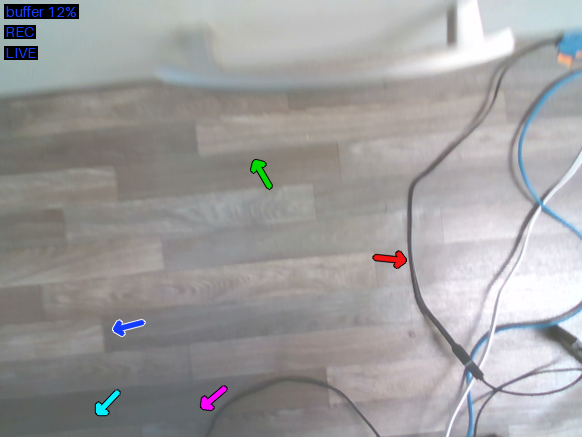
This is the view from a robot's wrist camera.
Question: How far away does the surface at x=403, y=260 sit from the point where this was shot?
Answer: 97.9 cm.

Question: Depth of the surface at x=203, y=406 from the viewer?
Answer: It's about 99.4 cm away.

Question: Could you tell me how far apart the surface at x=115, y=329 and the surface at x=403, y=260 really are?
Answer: My estimate is 52.9 cm.

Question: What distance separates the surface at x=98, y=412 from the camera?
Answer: Somewhere near 99.9 cm.

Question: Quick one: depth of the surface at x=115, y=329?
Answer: About 99.2 cm.

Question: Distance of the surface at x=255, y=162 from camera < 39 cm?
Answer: Nope

